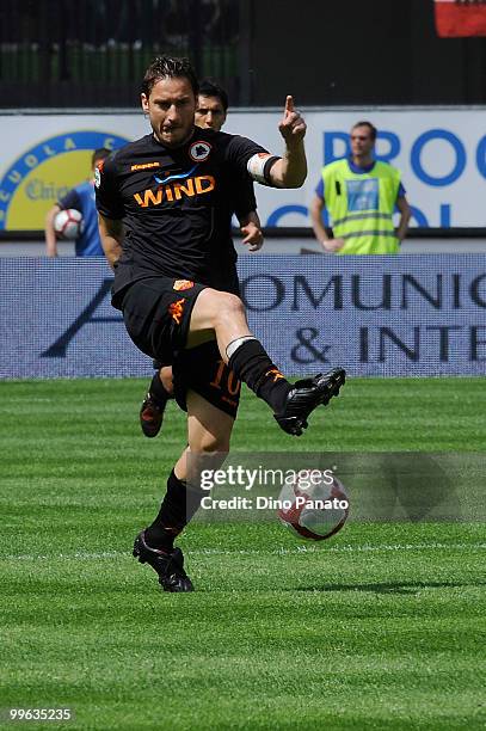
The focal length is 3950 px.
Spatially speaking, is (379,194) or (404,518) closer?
(404,518)

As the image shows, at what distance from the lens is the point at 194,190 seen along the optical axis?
15.2m

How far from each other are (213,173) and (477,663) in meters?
3.53

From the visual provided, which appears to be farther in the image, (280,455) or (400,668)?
(280,455)

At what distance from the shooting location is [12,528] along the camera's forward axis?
18422 mm

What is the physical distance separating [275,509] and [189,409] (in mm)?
4300

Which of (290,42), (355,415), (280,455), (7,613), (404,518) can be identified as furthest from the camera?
(290,42)

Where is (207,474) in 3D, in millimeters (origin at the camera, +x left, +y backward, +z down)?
(139, -15266, 423)

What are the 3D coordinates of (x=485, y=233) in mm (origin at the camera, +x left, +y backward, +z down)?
(-2541, -41375, -1383)

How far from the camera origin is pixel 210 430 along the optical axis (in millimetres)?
15031

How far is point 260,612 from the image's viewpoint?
555 inches

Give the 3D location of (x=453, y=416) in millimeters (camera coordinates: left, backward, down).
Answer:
(-1507, -28297, 364)

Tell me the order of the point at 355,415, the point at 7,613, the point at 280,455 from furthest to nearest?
1. the point at 355,415
2. the point at 280,455
3. the point at 7,613

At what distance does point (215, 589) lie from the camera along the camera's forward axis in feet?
49.6

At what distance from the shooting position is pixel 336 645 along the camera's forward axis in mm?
12852

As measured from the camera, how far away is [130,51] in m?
44.2

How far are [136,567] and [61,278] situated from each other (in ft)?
59.1

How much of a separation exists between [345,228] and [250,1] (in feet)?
34.8

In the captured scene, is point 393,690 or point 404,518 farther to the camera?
point 404,518

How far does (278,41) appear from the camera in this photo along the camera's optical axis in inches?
1845

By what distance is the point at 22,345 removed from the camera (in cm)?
3428

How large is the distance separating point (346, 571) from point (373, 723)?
16.9ft

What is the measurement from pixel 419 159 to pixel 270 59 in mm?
5250
